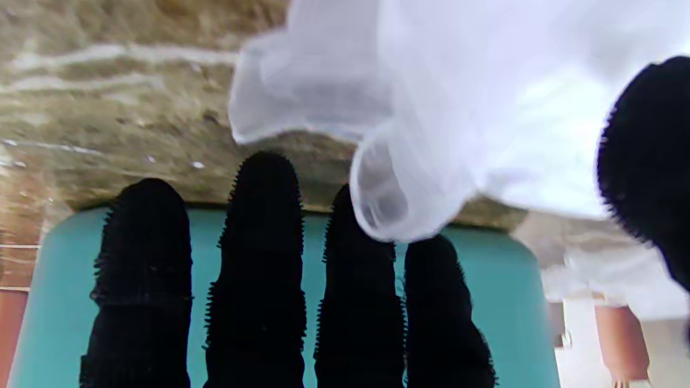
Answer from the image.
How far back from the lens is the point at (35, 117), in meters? 0.122 m
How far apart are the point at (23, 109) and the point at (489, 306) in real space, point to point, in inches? 7.0 in
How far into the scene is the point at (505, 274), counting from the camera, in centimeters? 21.2 cm
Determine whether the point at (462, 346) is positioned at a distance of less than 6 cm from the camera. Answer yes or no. No
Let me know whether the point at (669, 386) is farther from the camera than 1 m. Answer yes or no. No
